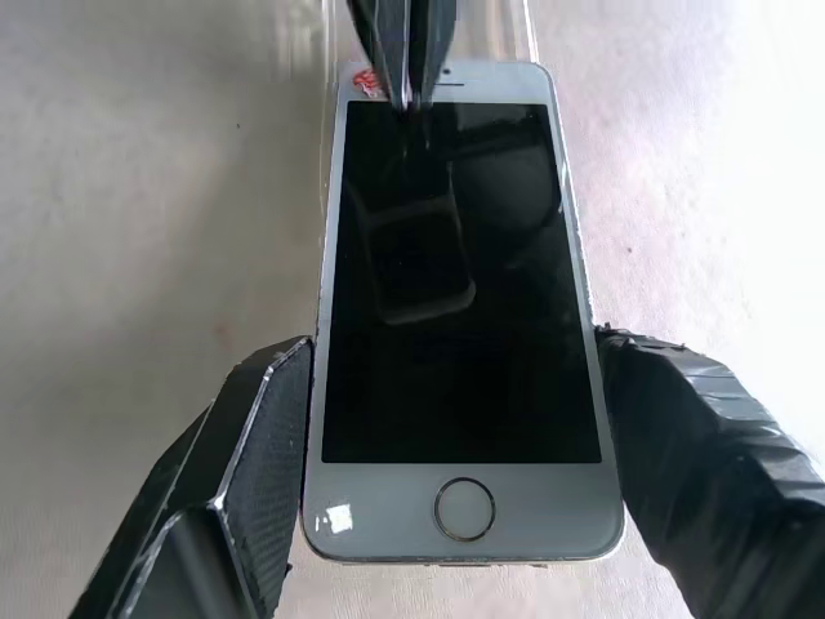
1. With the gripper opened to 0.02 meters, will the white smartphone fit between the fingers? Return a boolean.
false
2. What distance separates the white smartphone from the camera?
around 0.090 meters
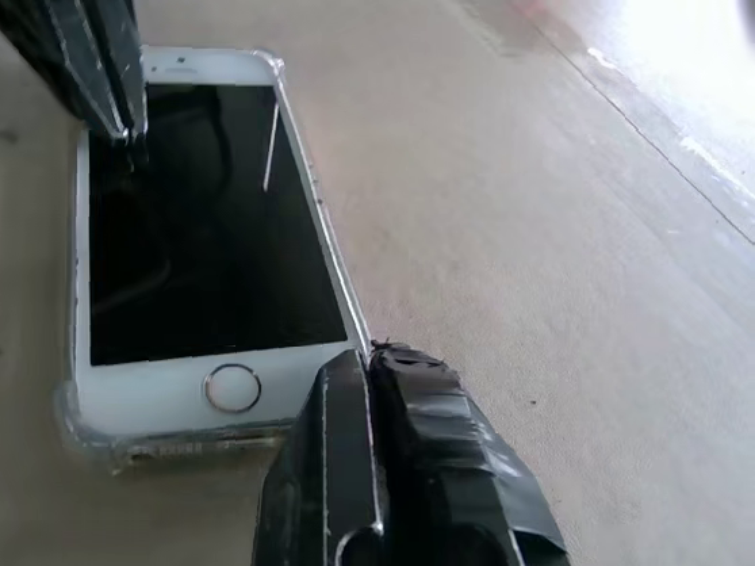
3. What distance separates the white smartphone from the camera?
around 0.099 meters
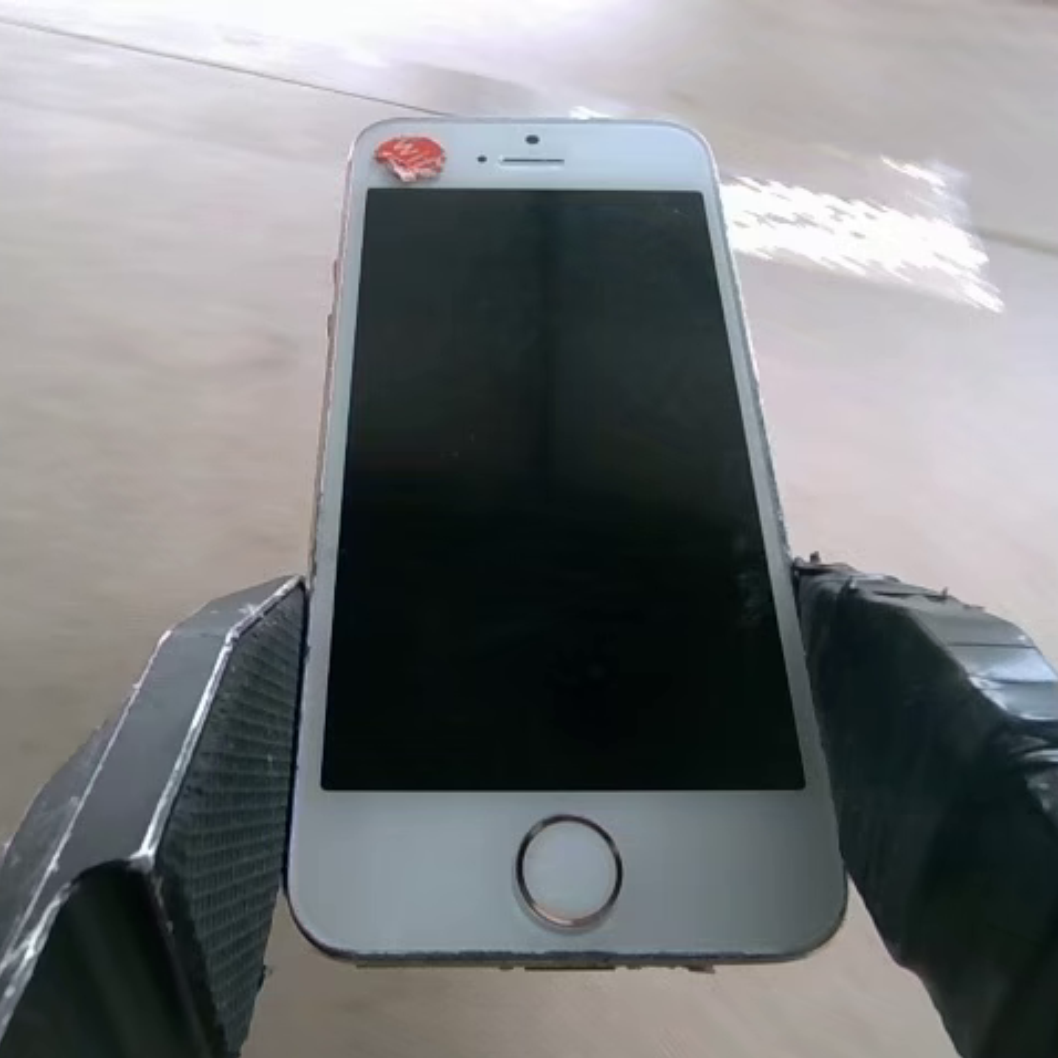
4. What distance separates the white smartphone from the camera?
around 0.089 meters
